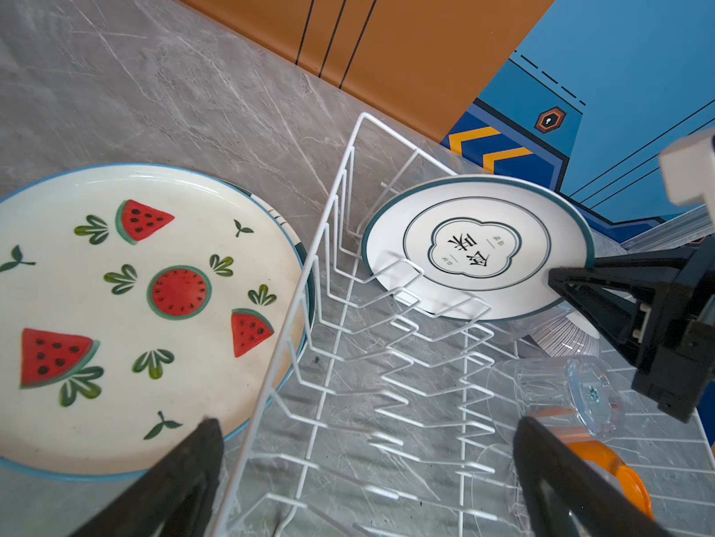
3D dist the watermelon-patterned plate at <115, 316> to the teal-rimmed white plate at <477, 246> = 26.5 cm
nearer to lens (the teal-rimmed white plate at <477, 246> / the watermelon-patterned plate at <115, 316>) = The watermelon-patterned plate
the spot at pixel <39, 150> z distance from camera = 25.4 cm
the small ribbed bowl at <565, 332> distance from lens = 34.2 cm
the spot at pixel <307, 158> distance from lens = 37.3 cm
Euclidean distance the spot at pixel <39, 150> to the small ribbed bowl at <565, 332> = 53.5 cm
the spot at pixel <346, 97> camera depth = 45.8 cm
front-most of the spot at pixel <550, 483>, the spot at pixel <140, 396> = The spot at pixel <550, 483>
